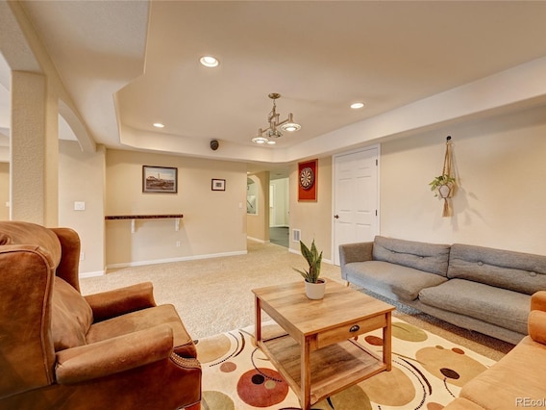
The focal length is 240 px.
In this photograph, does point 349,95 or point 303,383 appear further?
point 349,95

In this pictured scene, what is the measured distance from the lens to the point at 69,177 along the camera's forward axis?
375cm

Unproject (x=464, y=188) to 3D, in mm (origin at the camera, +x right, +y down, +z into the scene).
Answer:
(2263, -199, 2886)

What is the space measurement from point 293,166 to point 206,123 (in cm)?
252

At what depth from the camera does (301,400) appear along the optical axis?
140 cm

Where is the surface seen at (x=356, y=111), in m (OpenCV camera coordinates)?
(1.13, -1.27, 3.30)

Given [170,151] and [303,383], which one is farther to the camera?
[170,151]

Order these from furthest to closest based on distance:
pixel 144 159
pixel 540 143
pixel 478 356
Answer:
pixel 144 159
pixel 540 143
pixel 478 356

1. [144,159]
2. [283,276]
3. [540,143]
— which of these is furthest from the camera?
[144,159]

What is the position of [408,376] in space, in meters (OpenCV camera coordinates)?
(0.92, 1.17, 1.66)

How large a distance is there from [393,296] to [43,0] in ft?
11.1

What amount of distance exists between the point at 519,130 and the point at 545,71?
23.3 inches

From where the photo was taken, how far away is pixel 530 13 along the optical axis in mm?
1609

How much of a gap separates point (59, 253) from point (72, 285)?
315 millimetres

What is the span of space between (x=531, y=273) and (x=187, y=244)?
16.1 feet

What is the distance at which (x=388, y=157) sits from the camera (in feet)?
12.2

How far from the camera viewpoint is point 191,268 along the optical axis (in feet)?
14.2

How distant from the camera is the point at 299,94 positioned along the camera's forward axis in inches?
110

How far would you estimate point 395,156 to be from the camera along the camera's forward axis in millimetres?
3637

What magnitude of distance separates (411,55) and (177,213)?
4422 millimetres

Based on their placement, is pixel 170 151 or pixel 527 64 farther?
pixel 170 151

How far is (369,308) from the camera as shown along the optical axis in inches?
65.8

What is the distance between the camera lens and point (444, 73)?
236cm
